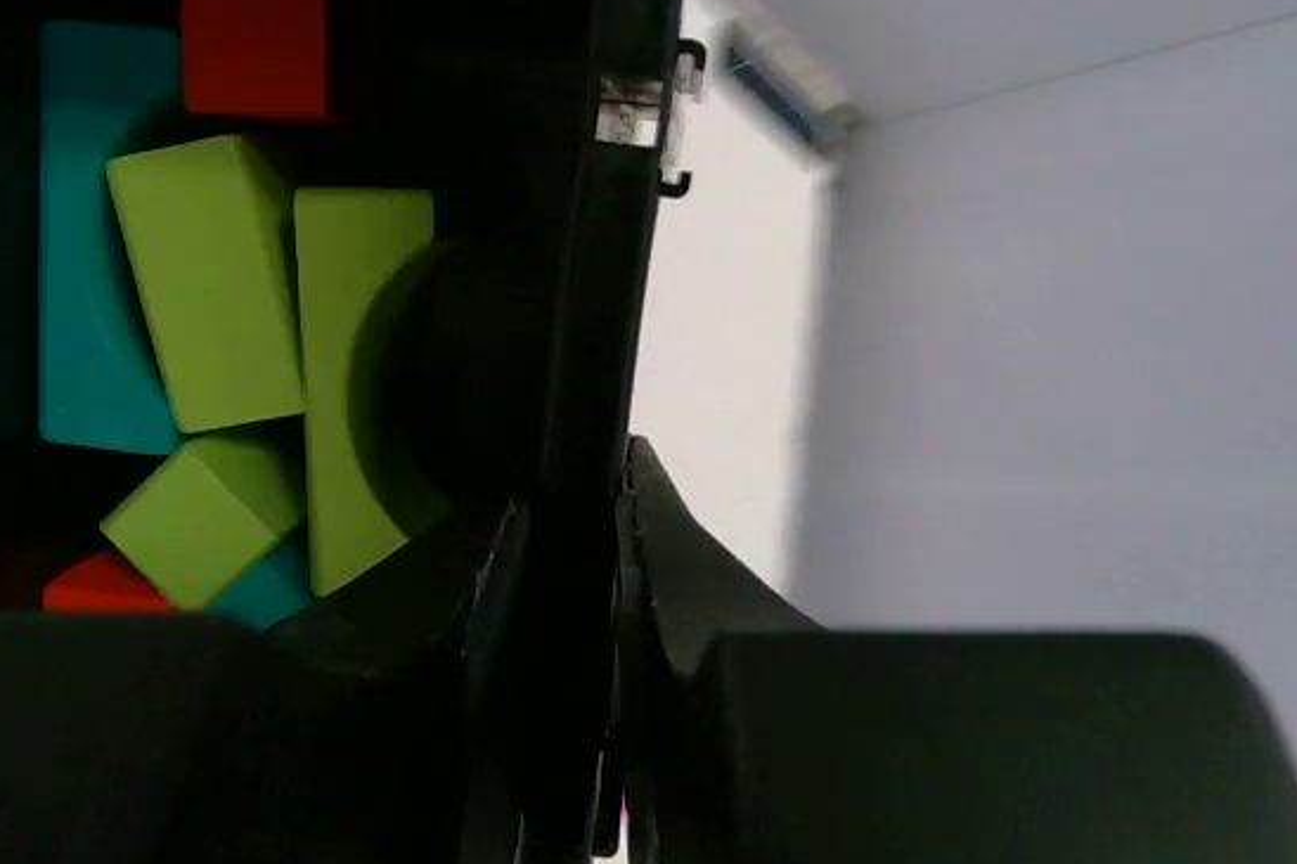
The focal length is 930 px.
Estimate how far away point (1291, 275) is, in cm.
41.9
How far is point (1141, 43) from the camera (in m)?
0.491
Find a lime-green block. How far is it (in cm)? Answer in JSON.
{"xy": [202, 209], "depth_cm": 14.3}
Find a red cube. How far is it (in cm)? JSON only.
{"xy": [254, 15], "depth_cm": 13.3}
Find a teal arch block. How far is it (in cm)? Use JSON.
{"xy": [107, 74], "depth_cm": 14.7}
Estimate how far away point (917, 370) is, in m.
0.532
